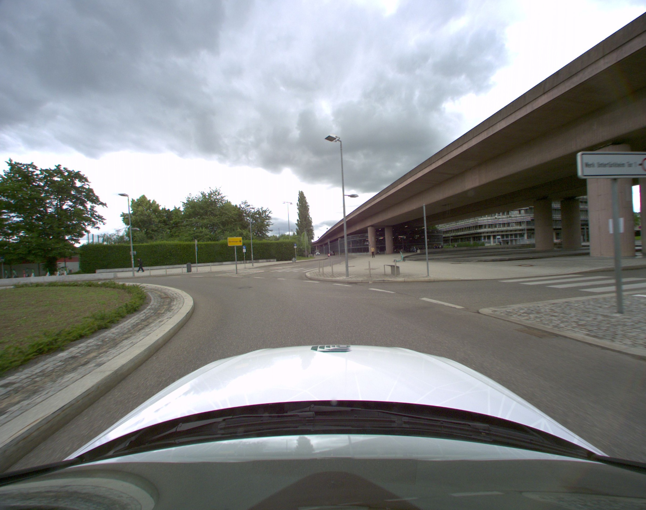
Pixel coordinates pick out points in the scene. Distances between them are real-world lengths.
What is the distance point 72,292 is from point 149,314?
363 inches

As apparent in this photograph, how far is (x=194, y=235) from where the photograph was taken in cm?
4162

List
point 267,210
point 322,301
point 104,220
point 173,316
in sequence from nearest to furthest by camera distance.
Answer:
point 173,316
point 322,301
point 104,220
point 267,210

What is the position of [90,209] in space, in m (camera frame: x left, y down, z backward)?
(35.14, -6.53, -35.84)

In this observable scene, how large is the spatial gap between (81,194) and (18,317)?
41818 mm

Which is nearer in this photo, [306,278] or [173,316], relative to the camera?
[173,316]

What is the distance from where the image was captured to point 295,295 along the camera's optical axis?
9.63 meters

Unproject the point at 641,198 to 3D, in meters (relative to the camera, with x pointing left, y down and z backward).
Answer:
(-23.42, -4.07, -18.02)

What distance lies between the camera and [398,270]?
16262mm

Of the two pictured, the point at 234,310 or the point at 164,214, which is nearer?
the point at 234,310

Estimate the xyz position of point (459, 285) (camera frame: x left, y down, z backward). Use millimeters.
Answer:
(-5356, 1274, -9783)

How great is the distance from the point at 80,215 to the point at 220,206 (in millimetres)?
20364

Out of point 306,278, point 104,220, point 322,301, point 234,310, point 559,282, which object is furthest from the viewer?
point 104,220

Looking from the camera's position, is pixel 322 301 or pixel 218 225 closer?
pixel 322 301

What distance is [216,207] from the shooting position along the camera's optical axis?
45306 mm

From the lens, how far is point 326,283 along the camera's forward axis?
13452mm

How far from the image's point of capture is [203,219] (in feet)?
147

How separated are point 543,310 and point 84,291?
18.1 m

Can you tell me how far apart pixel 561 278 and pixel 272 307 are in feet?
38.4

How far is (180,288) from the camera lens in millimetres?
13686

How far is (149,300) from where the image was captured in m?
8.85

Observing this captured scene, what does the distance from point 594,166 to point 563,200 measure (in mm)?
44154

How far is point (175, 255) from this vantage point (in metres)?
37.2
